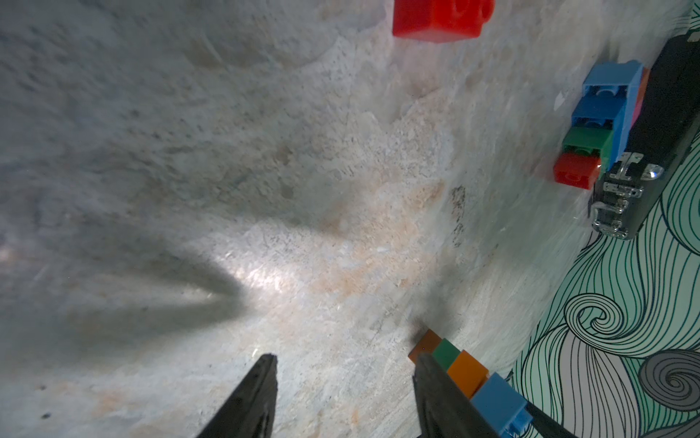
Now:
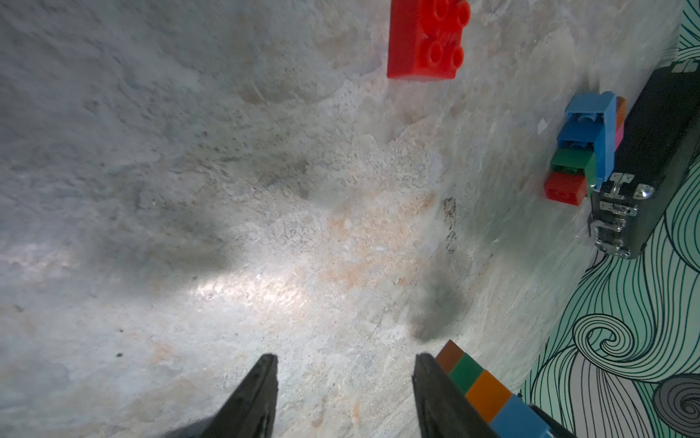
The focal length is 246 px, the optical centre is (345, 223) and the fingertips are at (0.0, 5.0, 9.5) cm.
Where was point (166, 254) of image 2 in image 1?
[97, 283]
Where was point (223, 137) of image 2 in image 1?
[165, 117]
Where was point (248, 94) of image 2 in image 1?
[198, 54]
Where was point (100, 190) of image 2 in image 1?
out of view
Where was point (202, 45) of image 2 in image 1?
out of view
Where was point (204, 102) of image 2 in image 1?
[128, 65]
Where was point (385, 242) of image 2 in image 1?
[387, 242]
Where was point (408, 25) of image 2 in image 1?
out of view
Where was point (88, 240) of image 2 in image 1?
out of view
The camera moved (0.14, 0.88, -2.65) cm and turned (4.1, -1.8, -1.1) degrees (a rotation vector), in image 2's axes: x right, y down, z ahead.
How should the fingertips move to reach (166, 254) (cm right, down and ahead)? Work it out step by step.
Match in image 1: (97, 283)
Lens distortion: small
Without the rotation = (97, 283) rotated by (-4.1, 1.8, 1.1) degrees = (106, 295)
Parallax in x = 106 − 166 = -60 px
Pixels from centre = 106 − 345 = -239 px
Depth = (focal length × move right − pixels from centre × move ahead) / parallax = (246 × 0.14 − (-239) × (-2.65)) / (-60) = (34.44 − 633.35) / (-60) = -598.91 / (-60) = 10.0 cm
Right of the camera = (x − centre x) × depth / focal length = (166 − 345) × 10.0 / 246 = -7.3 cm
Down from the camera = (y − centre y) × depth / focal length = (254 − 223) × 10.0 / 246 = 1.3 cm
Offset = (right, down, depth) − fingertips = (-7.3, 1.3, 10.0) − (0.0, 5.0, 9.5) = (-7.3, -3.7, 0.5) cm
If I closed now, would that point be between the fingertips? no
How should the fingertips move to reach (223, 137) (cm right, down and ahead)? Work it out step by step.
Match in image 1: (165, 117)
Lens distortion: small
Without the rotation = (165, 117) rotated by (-4.1, 1.8, 1.1) degrees = (183, 136)
Parallax in x = 183 − 223 = -40 px
Pixels from centre = 183 − 345 = -162 px
Depth = (focal length × move right − pixels from centre × move ahead) / parallax = (246 × 0.14 − (-162) × (-2.65)) / (-40) = (34.44 − 429.3) / (-40) = -394.86 / (-40) = 9.9 cm
Right of the camera ≈ -4.9 cm
Down from the camera ≈ -3.3 cm
Offset = (right, down, depth) − fingertips = (-4.9, -3.3, 9.9) − (0.0, 5.0, 9.5) = (-4.9, -8.3, 0.4) cm
If I closed now, would that point be between the fingertips? no
